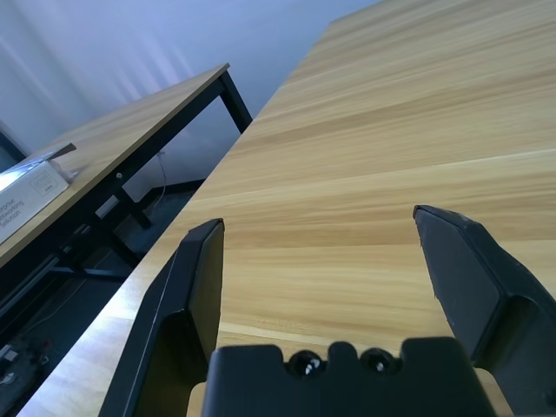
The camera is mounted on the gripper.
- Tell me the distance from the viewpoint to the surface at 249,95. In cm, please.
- The camera is 155.6 centimeters from the surface at 249,95.
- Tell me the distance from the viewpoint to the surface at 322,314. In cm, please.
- The camera is 20.8 centimeters from the surface at 322,314.
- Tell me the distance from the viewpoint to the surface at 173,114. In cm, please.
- The camera is 101.7 centimeters from the surface at 173,114.
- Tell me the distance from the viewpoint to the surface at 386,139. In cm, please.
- The camera is 34.3 centimeters from the surface at 386,139.
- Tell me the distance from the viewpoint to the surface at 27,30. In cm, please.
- The camera is 180.7 centimeters from the surface at 27,30.
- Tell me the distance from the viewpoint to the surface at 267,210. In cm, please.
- The camera is 33.2 centimeters from the surface at 267,210.
